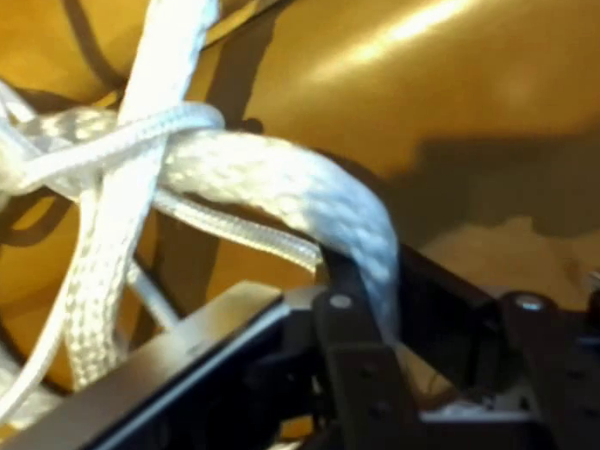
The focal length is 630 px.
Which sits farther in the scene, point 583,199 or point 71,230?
point 71,230

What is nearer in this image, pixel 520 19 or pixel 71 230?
pixel 520 19

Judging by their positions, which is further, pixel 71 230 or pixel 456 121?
pixel 71 230

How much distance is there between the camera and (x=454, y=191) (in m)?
0.202

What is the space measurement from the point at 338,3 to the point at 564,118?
7.6 cm

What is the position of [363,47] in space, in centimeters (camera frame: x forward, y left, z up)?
(19.6, -1.9, 5.5)

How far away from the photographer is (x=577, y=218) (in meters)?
0.196

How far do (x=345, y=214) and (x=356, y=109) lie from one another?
0.064 meters

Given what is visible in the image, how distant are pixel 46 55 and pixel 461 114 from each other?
14.6 cm

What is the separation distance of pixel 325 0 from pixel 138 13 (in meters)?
0.065

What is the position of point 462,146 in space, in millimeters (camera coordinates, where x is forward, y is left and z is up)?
(199, -50, 25)

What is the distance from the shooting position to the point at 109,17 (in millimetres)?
214

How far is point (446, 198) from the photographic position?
203mm

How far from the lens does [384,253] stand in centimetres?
15.1

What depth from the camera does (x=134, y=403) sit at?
0.307 ft

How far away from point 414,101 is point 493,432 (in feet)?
0.412

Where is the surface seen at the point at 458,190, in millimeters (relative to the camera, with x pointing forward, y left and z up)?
(202, -49, 11)

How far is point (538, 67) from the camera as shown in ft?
0.622

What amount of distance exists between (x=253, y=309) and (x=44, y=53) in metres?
0.152

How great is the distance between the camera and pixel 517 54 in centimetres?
19.0

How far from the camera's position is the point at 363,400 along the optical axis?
3.56 inches
